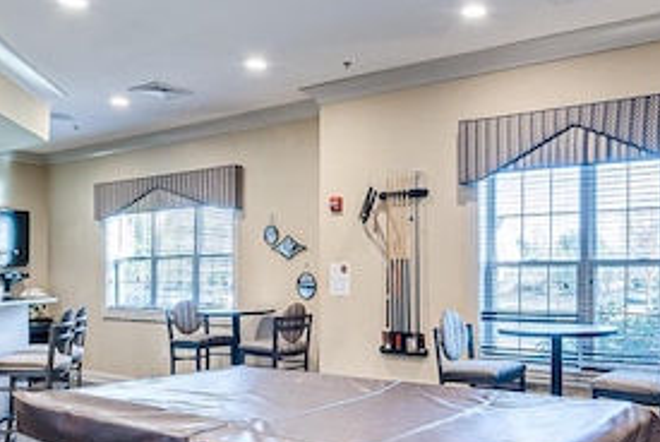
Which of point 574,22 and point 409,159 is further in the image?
point 409,159

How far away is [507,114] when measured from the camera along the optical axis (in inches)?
194

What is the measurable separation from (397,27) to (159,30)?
156 centimetres

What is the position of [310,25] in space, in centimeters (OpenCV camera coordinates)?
(-10, -124, 465)

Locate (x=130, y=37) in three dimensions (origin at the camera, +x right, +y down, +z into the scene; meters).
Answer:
(-1.30, -1.21, 4.98)

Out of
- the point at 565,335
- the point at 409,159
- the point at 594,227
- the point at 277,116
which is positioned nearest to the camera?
the point at 565,335

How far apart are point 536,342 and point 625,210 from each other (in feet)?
3.56

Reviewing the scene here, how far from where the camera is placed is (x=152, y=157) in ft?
27.2

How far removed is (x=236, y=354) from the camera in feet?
20.7

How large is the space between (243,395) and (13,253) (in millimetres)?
6991

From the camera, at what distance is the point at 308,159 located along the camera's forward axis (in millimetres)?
6698

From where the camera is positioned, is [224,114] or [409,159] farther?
[224,114]

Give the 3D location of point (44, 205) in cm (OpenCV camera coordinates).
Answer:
(-366, -16, 958)

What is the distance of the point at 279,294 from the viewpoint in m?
6.78

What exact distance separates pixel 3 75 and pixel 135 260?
3366 millimetres

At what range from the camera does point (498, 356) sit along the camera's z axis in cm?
487

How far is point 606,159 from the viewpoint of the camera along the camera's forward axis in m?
4.40

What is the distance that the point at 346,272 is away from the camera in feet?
19.1

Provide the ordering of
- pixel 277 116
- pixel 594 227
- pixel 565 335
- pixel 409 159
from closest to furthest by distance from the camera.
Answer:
pixel 565 335 → pixel 594 227 → pixel 409 159 → pixel 277 116

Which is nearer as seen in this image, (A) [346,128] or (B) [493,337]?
(B) [493,337]

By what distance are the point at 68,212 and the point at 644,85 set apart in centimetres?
731

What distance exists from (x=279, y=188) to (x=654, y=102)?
3686 mm

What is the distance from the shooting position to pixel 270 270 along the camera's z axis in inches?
272
